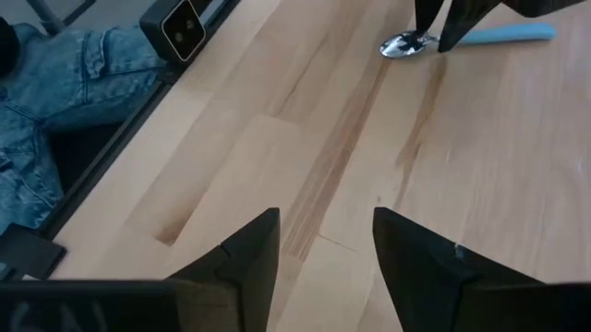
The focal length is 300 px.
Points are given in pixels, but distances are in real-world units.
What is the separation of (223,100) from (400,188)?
6.76 inches

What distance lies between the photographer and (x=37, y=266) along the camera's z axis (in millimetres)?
215

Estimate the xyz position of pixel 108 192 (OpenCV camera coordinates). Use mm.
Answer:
(-155, 21, 243)

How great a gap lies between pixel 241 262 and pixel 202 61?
0.277m

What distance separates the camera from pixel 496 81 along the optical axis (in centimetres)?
25.6

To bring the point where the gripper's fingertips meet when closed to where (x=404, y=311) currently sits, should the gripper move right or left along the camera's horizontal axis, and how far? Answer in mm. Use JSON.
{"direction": "right", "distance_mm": 19}

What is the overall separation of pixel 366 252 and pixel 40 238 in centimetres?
24.2

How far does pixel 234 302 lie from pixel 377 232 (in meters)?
0.061

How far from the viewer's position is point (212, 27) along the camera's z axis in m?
0.316

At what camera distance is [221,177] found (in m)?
0.240

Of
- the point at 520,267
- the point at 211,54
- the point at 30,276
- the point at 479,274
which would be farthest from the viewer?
the point at 211,54

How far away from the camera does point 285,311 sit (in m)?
0.193

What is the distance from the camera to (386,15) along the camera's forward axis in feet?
0.995

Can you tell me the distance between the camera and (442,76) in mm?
263

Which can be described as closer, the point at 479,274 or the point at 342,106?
the point at 479,274

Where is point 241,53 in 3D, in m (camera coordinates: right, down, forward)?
(-0.056, -0.114, 0.298)

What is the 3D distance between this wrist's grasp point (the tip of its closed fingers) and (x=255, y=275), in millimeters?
45

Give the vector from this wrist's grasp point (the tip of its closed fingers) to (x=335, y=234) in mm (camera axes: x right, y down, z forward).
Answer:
(16, 29, 103)

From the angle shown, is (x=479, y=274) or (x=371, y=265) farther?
(x=371, y=265)

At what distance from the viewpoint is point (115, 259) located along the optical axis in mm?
218

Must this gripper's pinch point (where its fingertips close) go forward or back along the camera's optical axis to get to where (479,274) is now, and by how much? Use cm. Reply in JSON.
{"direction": "back", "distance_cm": 4.9}

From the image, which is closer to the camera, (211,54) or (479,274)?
(479,274)

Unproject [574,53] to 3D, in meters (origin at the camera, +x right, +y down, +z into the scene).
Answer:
(0.244, -0.100, 0.261)

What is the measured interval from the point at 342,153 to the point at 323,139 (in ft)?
0.064

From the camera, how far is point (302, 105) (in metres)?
0.263

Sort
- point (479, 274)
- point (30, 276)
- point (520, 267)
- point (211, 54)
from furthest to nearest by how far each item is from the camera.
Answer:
point (211, 54), point (30, 276), point (520, 267), point (479, 274)

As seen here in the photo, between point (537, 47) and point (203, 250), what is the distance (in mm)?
335
